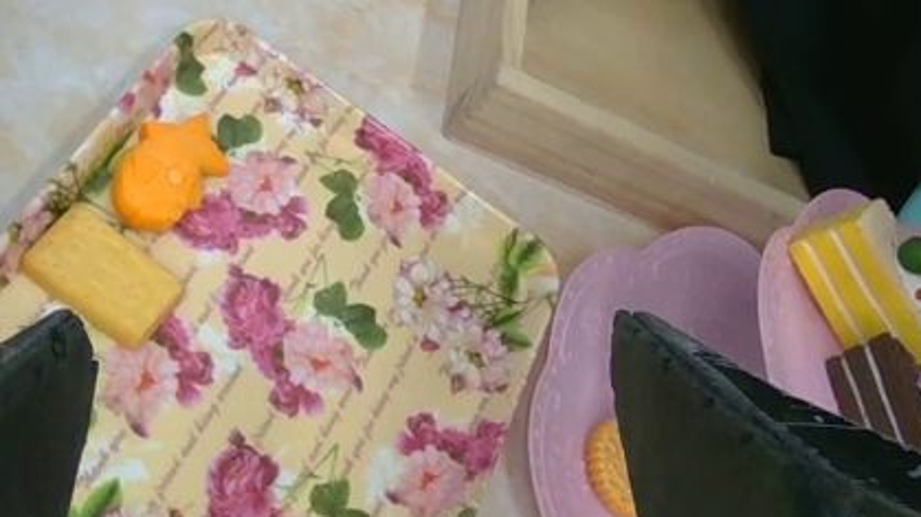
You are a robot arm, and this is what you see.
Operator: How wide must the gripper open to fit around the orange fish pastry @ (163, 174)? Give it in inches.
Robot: 1.4 inches.
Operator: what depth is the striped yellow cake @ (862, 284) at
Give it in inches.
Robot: 14.4 inches.
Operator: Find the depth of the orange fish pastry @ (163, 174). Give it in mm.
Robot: 386 millimetres.
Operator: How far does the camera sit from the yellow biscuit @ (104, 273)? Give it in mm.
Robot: 366 millimetres.
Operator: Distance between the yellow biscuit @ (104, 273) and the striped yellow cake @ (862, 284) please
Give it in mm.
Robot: 294 millimetres.
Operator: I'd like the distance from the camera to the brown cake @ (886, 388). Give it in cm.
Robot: 34.8 centimetres.
